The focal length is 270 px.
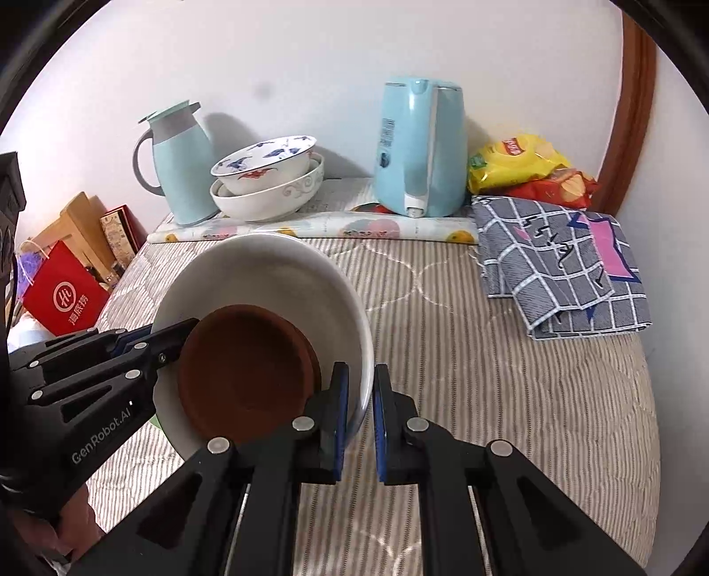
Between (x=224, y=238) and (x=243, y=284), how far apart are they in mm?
309

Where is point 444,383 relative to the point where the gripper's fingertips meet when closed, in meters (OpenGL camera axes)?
(0.079, -0.041, -0.114)

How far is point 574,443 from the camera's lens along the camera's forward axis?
18.2cm

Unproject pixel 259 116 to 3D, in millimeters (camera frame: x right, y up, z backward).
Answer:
(-192, 352, -405)

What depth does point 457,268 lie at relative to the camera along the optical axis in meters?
0.329

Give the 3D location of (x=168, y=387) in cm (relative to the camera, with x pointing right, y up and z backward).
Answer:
(-10.3, -4.6, -11.5)

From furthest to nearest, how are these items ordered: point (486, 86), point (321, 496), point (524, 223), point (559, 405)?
point (486, 86) > point (524, 223) > point (559, 405) > point (321, 496)

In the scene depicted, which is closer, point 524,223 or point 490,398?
point 490,398

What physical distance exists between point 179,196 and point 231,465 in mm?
511

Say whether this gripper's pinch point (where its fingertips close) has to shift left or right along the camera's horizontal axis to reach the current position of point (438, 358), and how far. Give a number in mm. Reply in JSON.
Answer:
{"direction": "right", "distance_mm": 77}

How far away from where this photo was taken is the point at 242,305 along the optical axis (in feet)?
0.400

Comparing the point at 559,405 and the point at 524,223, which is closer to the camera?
the point at 559,405

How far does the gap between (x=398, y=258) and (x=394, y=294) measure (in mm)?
61

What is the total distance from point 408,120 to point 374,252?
17.5 centimetres

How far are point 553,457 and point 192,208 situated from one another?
0.644 meters

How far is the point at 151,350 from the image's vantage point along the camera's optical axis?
0.336 ft

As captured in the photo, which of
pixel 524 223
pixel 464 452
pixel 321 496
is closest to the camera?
pixel 464 452

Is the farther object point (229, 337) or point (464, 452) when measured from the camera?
point (229, 337)

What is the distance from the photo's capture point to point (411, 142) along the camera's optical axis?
25.2 centimetres

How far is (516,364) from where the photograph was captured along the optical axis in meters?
0.245

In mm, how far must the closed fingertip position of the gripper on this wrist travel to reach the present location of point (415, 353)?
146

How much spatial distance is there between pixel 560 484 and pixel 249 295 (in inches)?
12.15

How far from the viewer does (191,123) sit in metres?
0.336

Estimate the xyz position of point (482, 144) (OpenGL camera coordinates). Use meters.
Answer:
(0.225, 0.289, -0.406)

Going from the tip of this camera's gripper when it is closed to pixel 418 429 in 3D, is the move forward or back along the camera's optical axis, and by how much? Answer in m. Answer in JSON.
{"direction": "back", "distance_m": 0.055}

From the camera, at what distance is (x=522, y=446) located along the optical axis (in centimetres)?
19.4

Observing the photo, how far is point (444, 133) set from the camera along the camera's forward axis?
28.7cm
